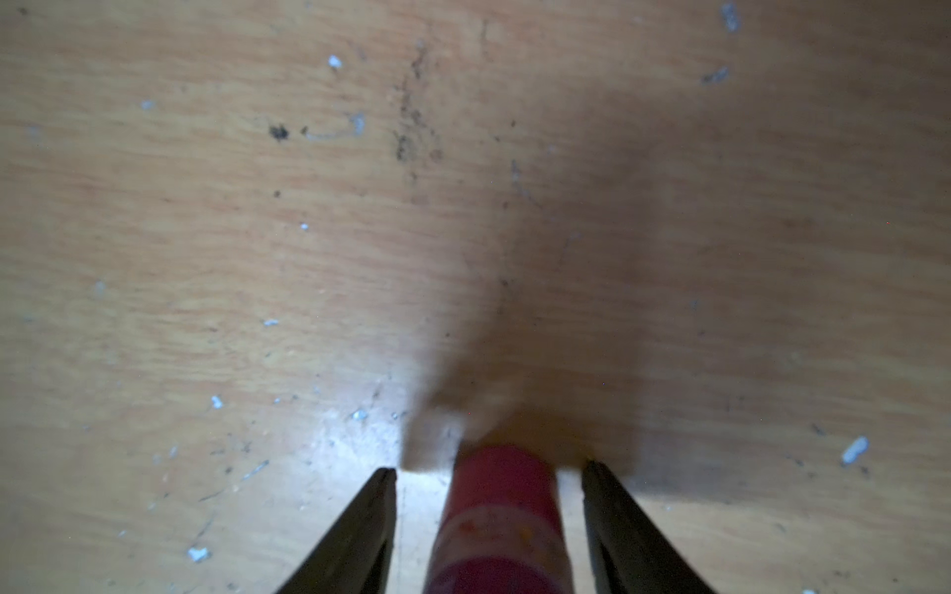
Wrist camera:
How far is it from the fingertips to the small red paint jar at (x=501, y=514)?
Around 24 millimeters to the small red paint jar at (x=501, y=514).

